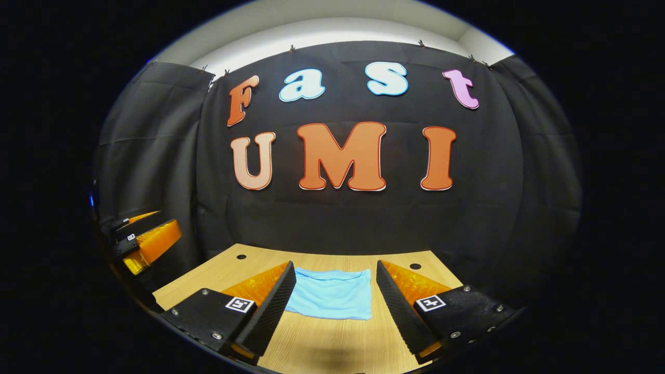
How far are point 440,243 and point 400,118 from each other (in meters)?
0.702

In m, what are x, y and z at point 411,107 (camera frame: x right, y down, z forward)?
(0.329, -0.401, 0.559)

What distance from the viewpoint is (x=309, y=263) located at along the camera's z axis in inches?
26.48

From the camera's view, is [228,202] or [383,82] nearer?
[383,82]

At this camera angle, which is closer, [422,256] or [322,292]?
[322,292]

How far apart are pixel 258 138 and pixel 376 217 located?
2.147ft

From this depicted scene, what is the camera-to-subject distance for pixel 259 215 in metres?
0.745

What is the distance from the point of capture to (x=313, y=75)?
0.570 meters

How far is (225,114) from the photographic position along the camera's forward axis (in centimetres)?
66.4

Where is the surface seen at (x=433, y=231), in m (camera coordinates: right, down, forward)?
(0.478, 0.216, 0.669)

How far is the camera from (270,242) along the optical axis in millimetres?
773

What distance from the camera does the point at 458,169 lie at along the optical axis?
23.10 inches

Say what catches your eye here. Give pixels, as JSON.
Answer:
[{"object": "wooden table", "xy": [322, 348]}]

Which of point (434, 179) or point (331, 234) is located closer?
point (434, 179)

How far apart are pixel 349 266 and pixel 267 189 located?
20.84 inches

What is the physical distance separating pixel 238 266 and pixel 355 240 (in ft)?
1.818

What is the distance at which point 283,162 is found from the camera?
0.675 metres

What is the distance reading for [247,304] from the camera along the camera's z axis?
0.215 feet
